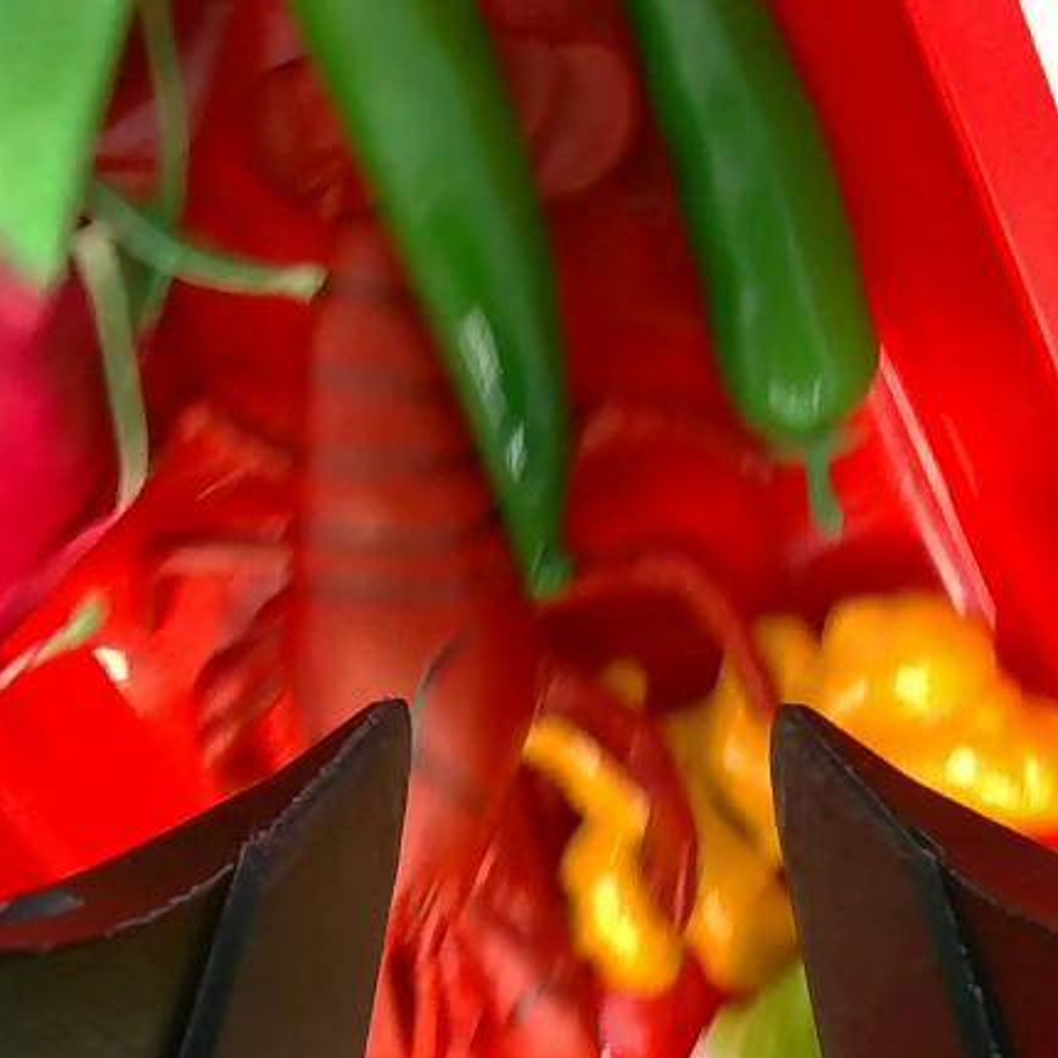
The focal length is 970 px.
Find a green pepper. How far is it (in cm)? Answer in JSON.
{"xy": [409, 67], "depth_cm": 15.2}
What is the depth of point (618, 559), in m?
0.209
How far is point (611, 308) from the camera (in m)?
0.195
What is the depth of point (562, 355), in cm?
17.5
